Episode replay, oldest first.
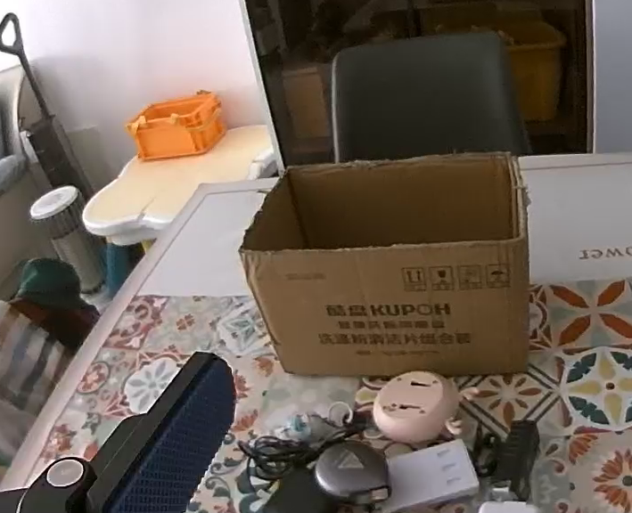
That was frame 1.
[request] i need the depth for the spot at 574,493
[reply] Approx. 14.1in
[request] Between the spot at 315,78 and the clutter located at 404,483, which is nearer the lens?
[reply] The clutter located at 404,483
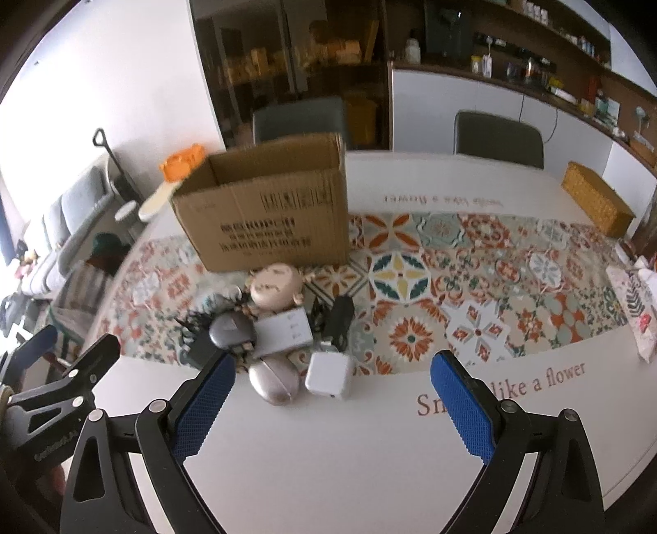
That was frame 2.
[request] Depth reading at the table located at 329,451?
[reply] Approx. 8.6in
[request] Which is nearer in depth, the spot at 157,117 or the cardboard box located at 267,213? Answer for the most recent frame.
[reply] The cardboard box located at 267,213
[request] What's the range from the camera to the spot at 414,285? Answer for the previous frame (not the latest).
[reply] Approx. 16.7in
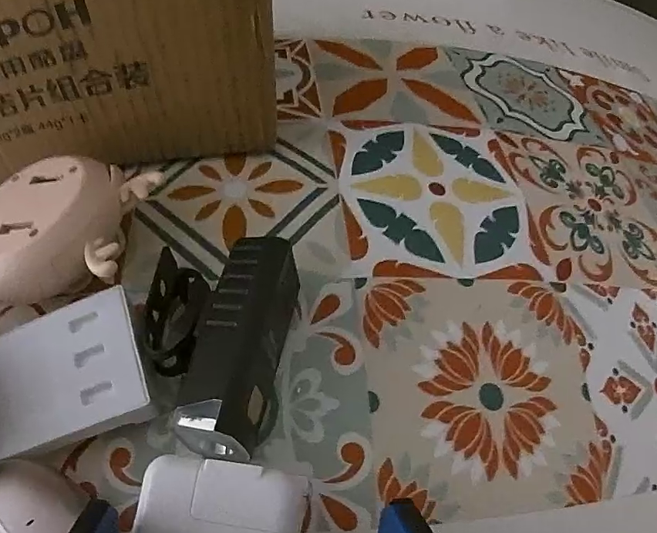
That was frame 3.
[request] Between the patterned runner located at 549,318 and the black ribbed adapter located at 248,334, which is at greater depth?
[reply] The patterned runner
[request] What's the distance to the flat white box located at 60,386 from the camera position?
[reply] Approx. 5.2in
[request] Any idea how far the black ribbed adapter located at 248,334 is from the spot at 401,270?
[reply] Approx. 3.0in
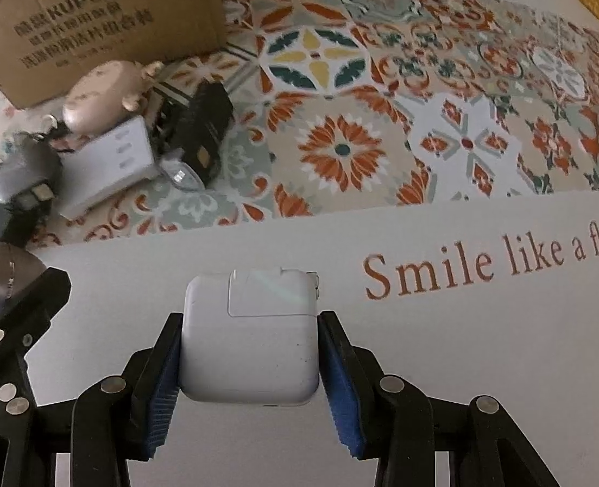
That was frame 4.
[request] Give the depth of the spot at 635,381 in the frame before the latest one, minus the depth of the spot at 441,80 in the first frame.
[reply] -34.9in
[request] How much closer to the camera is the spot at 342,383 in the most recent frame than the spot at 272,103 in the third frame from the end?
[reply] 36.9in
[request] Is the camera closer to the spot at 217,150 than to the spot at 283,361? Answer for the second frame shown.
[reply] No
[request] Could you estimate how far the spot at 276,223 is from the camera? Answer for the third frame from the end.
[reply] Approx. 12.0in
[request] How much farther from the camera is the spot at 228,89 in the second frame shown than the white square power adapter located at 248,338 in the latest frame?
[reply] 32.4in
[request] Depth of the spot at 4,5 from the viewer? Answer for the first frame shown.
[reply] Approx. 73.6in
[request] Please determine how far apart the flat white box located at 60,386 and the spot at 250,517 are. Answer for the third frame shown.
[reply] Approx. 3.1in
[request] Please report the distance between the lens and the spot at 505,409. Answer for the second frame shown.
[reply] Approx. 2.5in
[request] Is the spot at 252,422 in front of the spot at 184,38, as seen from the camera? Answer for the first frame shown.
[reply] Yes
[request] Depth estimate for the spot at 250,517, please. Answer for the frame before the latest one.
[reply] Approx. 4.1in
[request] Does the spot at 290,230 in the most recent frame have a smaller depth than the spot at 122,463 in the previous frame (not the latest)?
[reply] No
